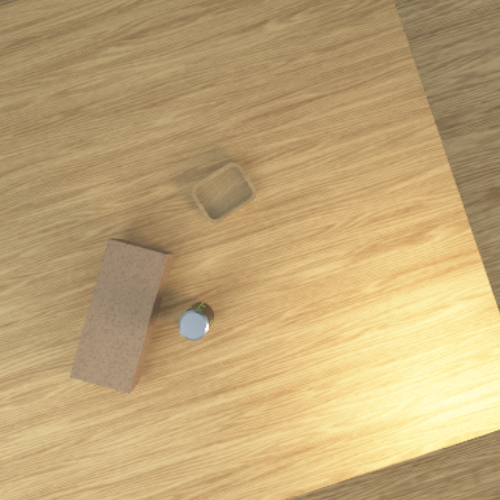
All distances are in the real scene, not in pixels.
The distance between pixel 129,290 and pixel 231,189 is 275 millimeters.
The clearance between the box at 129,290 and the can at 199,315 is 55 millimeters.
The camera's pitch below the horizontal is 89°.
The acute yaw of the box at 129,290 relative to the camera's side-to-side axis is 75°.
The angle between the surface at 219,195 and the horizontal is 0°.
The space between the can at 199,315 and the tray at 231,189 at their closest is 157 millimeters.
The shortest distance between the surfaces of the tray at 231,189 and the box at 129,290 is 92 millimeters.
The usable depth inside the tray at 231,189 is 13 millimeters.
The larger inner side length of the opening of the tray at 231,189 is 98 millimeters.
